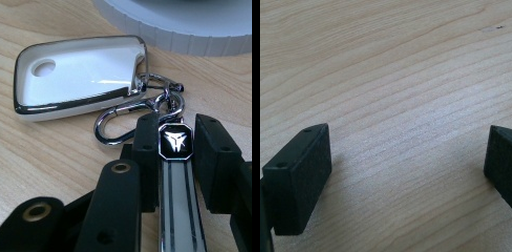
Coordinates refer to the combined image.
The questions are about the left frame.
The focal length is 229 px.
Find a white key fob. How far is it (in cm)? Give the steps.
Location: (78, 77)
Edges: (14, 85), (135, 70)
Apparent size = sqrt((135 - 14)^2 + (85 - 70)^2) = 122 px
True size ≈ 5.9 cm
Depth = focal length * true size / apparent size = 229 * 5.9 / 122 = 11.1 cm
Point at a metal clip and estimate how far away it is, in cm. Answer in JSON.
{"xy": [116, 125], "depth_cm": 11.7}
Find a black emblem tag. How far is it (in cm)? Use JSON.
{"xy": [175, 143], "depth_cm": 9.6}
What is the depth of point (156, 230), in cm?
8.0
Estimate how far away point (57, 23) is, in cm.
14.5
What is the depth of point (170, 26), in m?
0.127
